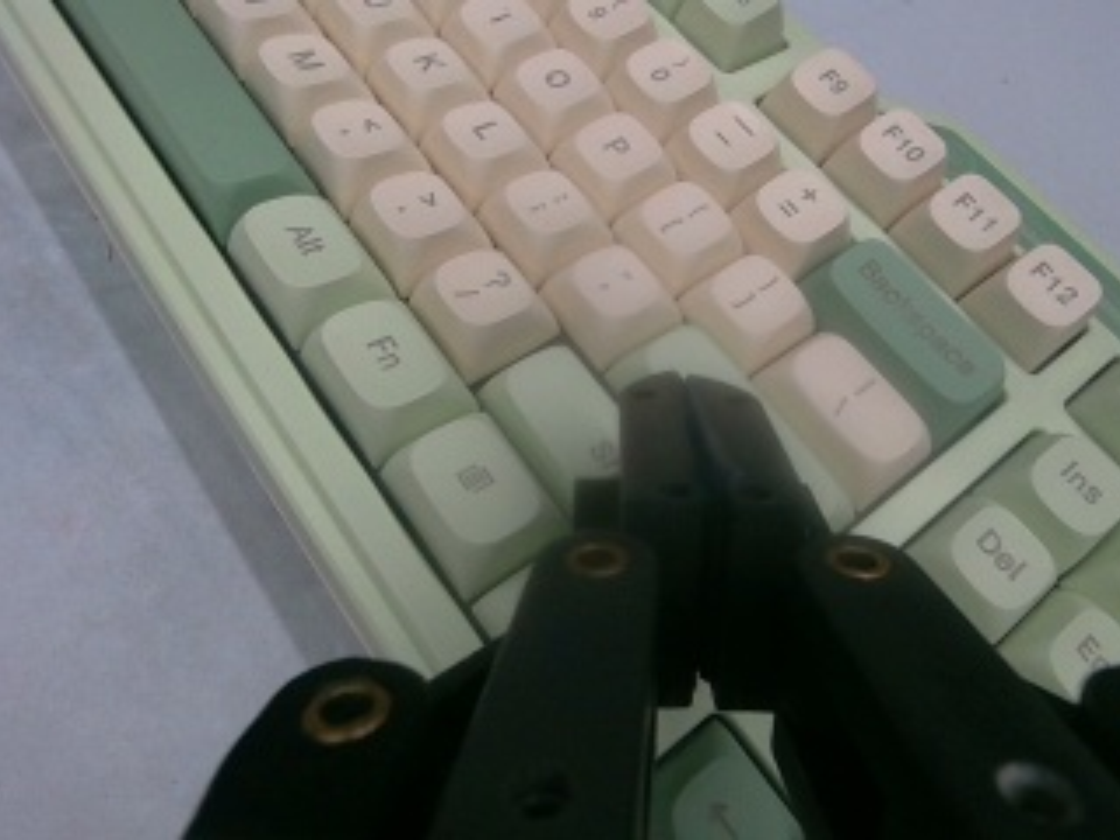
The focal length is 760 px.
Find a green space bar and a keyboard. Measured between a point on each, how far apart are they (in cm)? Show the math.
Green space bar: pixel (232, 166), depth ~ 12.0 cm
Keyboard: pixel (477, 208), depth ~ 12.9 cm
Offset across the image ~ 3.7 cm
Depth offset = 12.9 - 12.0 = 0.9 cm
Straight-line distance = sqrt(offset across the image**2 + depth offset**2) = sqrt(3.7**2 + 0.9**2) = 3.8 cm
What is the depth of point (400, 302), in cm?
11.8
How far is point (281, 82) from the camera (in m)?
0.129
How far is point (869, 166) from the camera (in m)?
0.141
